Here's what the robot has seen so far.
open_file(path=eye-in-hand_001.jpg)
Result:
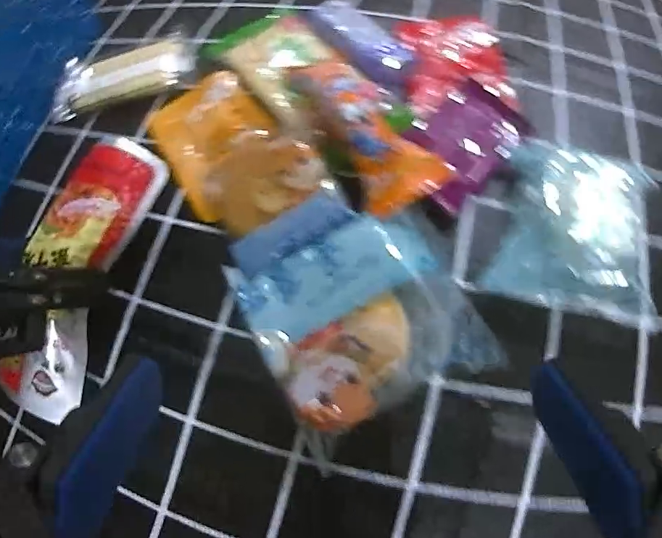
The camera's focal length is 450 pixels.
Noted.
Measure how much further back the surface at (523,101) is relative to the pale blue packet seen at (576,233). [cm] ~7.0 cm
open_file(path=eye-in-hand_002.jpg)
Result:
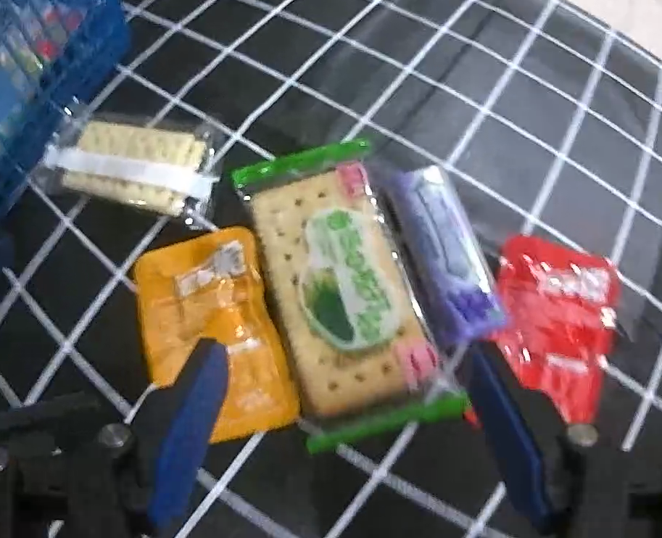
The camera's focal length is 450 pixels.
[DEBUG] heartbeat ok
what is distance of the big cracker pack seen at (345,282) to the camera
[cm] ~18.3 cm
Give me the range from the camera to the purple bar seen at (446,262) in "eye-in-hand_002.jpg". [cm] ~18.0 cm
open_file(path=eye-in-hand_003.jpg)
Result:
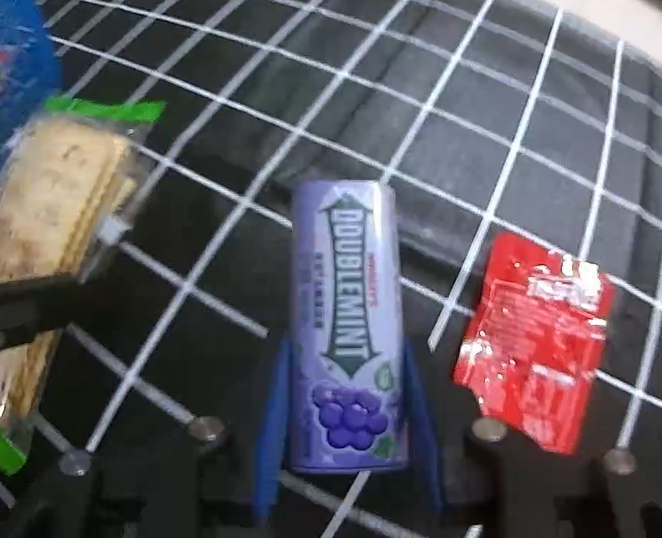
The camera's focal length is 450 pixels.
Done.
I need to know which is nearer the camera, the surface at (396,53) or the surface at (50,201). the surface at (50,201)
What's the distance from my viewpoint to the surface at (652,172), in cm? ~20.5 cm
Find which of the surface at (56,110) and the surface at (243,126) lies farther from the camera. the surface at (243,126)
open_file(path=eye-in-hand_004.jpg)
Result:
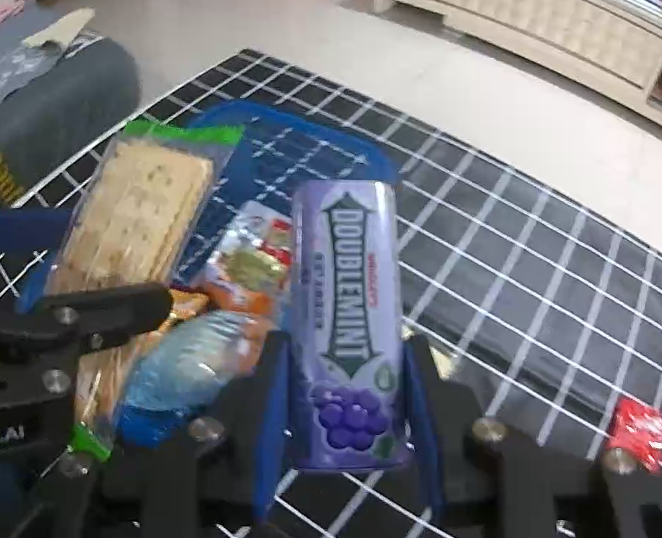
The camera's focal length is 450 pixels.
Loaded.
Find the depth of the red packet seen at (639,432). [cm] ~30.4 cm
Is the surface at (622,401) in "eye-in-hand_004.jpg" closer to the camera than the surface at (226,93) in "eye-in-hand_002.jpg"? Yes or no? no
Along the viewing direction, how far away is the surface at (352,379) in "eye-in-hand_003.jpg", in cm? ~10.5 cm
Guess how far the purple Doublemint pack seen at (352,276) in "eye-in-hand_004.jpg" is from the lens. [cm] ~11.2 cm
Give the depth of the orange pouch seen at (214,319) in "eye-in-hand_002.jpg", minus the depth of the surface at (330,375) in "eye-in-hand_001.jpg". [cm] 3.8 cm
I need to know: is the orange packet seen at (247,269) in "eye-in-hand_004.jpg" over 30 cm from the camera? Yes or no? yes
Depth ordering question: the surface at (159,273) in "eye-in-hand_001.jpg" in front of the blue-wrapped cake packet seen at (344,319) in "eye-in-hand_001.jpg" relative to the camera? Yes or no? no
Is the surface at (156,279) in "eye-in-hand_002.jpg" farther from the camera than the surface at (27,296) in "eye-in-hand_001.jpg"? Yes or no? yes
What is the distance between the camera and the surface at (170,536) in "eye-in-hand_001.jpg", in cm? ~16.3 cm
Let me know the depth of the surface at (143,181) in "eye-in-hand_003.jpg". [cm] ~20.7 cm
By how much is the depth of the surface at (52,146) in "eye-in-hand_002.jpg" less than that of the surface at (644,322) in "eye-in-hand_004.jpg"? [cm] 16.2 cm
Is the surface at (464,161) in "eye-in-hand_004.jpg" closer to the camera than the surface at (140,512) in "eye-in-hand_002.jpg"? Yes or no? no
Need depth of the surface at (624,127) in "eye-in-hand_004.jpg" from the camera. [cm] ~122.7 cm
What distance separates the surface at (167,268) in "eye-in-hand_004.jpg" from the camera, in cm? ~15.5 cm
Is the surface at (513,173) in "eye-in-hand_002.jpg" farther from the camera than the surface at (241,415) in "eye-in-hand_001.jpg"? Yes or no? yes
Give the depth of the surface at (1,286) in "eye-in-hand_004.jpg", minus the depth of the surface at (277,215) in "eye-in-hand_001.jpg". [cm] 20.2 cm
